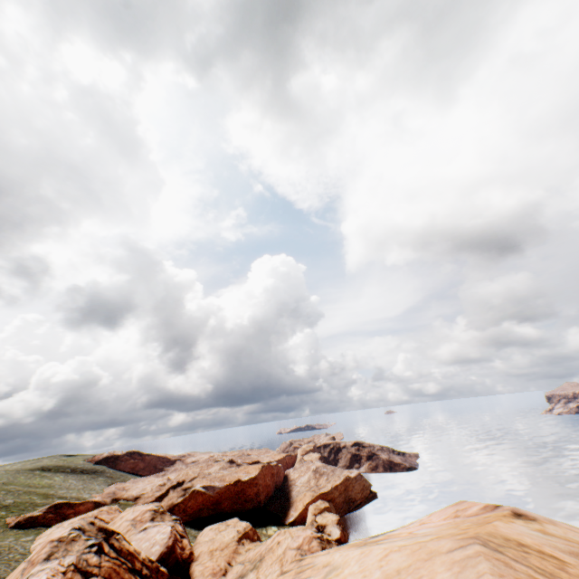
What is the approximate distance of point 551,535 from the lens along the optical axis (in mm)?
4504

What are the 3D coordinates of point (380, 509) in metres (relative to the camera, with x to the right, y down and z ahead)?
(21.49, 52.08, 68.44)

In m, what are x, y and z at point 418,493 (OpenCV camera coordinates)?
(33.68, 53.29, 75.62)

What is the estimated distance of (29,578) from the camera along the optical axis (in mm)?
26031

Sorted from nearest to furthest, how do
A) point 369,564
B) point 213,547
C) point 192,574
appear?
point 369,564 → point 192,574 → point 213,547

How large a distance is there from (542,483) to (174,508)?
3413 inches

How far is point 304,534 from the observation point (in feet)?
129

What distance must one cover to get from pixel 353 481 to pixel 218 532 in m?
37.1

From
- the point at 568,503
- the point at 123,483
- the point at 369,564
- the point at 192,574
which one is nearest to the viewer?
the point at 369,564

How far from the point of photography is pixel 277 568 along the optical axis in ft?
116

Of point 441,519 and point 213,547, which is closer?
point 441,519

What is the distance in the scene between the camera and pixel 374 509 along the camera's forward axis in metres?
68.9

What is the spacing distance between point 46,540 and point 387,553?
4466 cm

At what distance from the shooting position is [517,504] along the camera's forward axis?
62156 mm

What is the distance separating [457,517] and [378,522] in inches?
2849

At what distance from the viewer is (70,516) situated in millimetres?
50469

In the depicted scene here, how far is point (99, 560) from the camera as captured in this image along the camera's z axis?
28.5m

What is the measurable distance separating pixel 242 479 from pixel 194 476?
13.0m

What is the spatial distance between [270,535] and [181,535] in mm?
21337

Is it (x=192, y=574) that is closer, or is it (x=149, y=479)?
(x=192, y=574)

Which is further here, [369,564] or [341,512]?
[341,512]

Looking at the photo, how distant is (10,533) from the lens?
42406mm

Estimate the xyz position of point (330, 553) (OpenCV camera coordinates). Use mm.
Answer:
(848, 5430, 5961)
